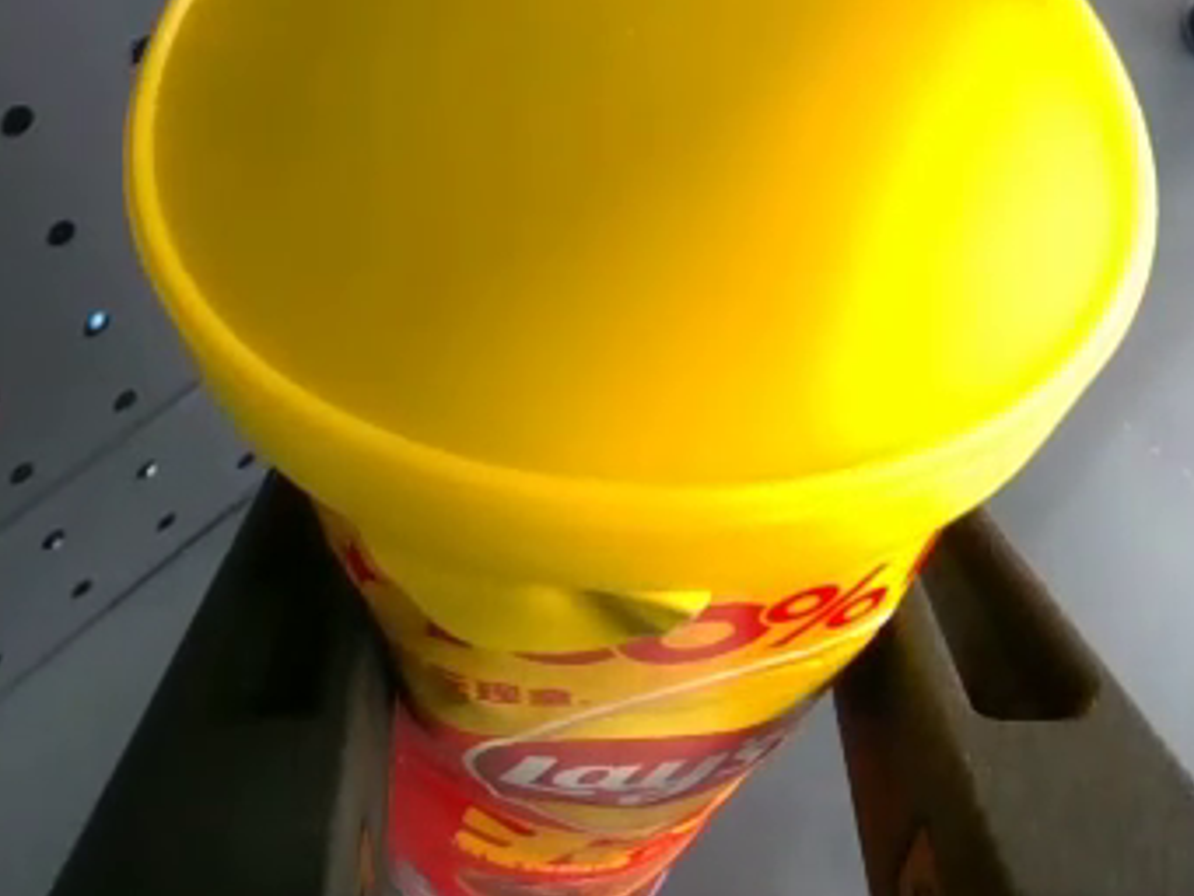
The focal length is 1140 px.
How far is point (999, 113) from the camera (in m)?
0.07
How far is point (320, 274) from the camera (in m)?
0.06
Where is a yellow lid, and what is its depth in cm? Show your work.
Position in the image: (642, 169)
Edges: (131, 178), (1150, 178)
Size in the image = 1150 - 131 = 1019 px
Real size: about 5.9 cm
Distance = focal length * real size / size in the image = 1140 * 5.9 / 1019 = 6.6 cm
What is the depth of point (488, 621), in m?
0.07
